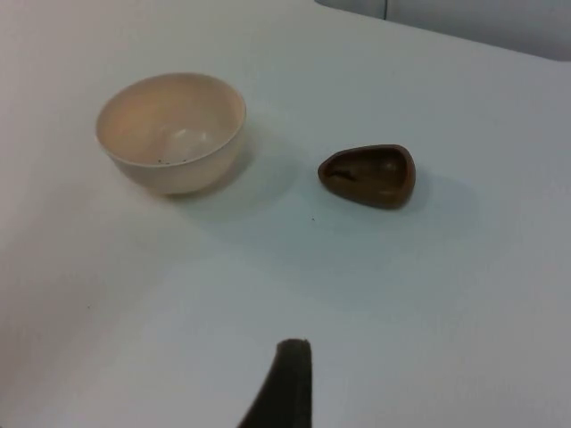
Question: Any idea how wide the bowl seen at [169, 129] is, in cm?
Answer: Roughly 13.8cm.

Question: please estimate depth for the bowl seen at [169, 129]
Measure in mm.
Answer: Roughly 598mm.

